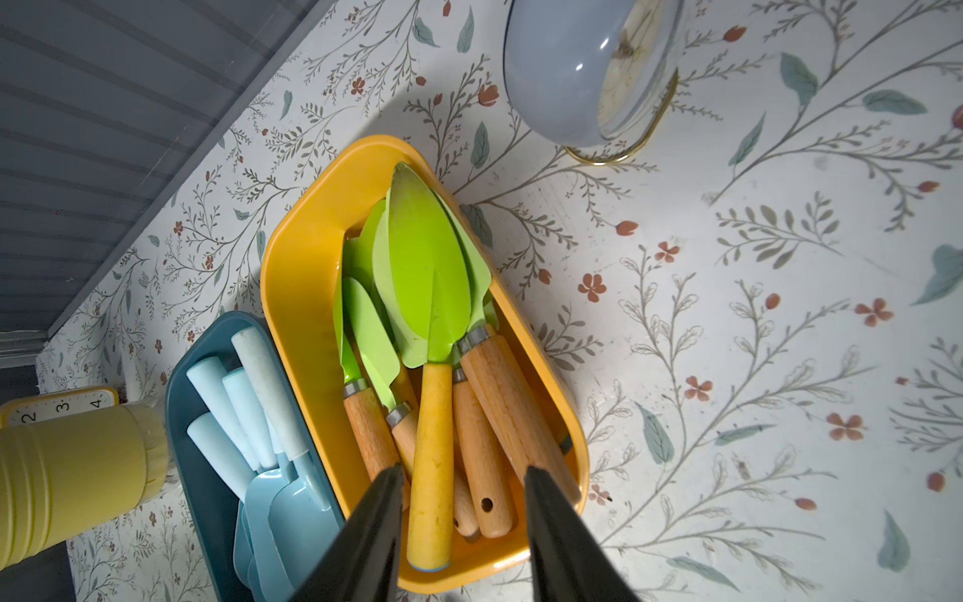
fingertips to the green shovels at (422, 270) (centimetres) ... 14
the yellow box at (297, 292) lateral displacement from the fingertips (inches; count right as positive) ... -5
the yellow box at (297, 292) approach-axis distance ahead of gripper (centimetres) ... 18
